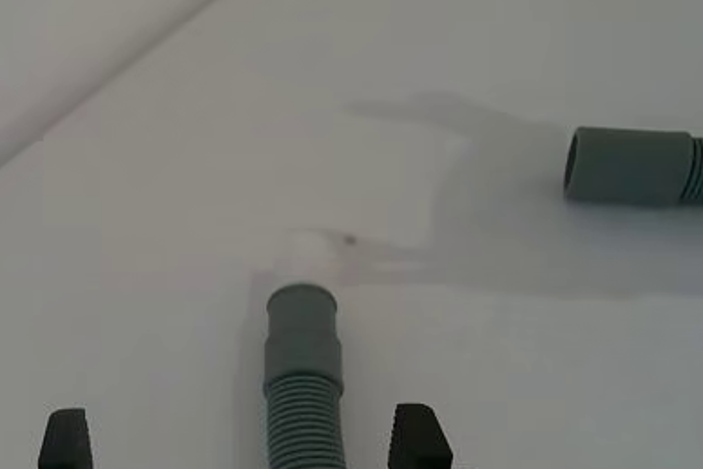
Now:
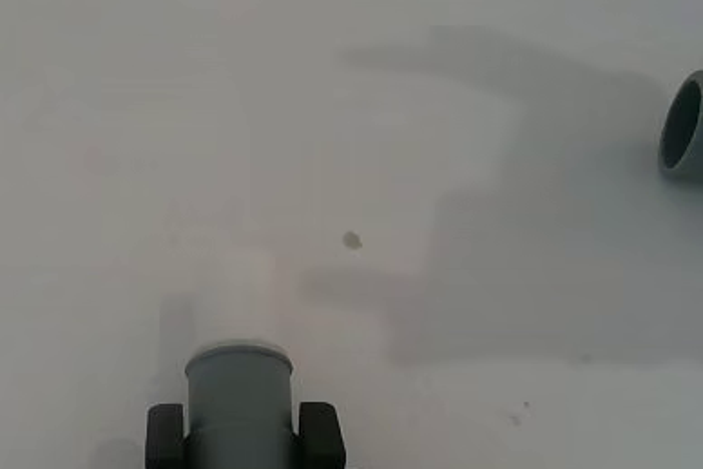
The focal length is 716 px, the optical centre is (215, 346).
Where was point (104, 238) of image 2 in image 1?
[189, 242]
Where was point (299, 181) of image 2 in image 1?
[319, 211]
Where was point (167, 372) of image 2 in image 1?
[228, 317]
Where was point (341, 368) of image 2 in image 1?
[341, 318]
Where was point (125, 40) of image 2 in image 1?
[206, 127]
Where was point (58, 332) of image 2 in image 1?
[160, 293]
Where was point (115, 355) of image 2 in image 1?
[195, 307]
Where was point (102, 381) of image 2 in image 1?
[187, 321]
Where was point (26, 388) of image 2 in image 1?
[139, 324]
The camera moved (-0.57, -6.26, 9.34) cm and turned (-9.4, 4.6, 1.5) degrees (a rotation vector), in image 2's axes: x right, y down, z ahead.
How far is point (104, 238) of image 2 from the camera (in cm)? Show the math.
Same point in image 1: (189, 242)
Lens distortion: small
Corrected for the turn = (189, 242) rotated by (9.4, -4.6, -1.5) degrees = (124, 118)
Disparity in y = 118 - 238 = -120 px
Pixels from centre = 118 - 346 = -228 px
Depth = (focal length * move down - pixels from centre * move ahead) / disparity = (716 * (-6.26) - (-228) * 9.34) / (-120) = (-4482.16 - (-2129.52)) / (-120) = -2352.64 / (-120) = 19.6 cm
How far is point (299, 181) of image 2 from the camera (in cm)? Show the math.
Same point in image 1: (319, 211)
Lens distortion: small
Corrected for the turn = (319, 211) rotated by (9.4, -4.6, -1.5) degrees = (259, 84)
Disparity in y = 84 - 181 = -97 px
Pixels from centre = 84 - 346 = -262 px
Depth = (focal length * move down - pixels from centre * move ahead) / disparity = (716 * (-6.26) - (-262) * 9.34) / (-97) = (-4482.16 - (-2447.08)) / (-97) = -2035.08 / (-97) = 21.0 cm
